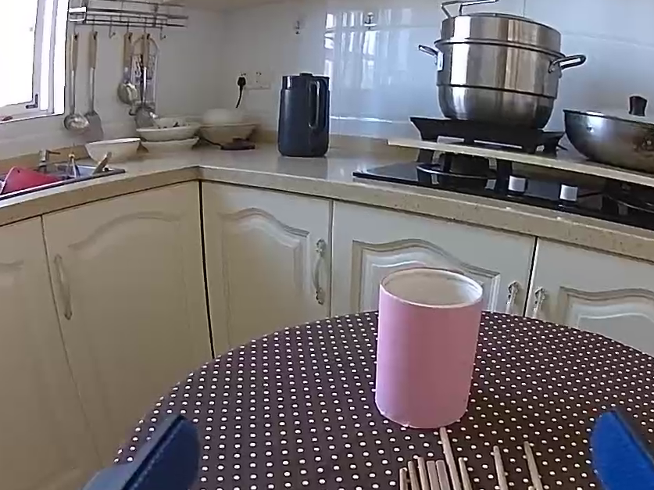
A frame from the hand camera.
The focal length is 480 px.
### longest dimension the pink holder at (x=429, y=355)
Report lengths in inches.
Roughly 5.4 in.

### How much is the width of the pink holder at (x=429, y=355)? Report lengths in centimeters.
Roughly 7.8 cm.

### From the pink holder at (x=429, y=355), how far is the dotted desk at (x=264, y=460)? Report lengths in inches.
Roughly 5.8 in.

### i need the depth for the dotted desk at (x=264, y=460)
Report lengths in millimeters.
Roughly 331 mm.

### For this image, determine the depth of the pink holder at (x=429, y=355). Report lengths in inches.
Roughly 14.1 in.

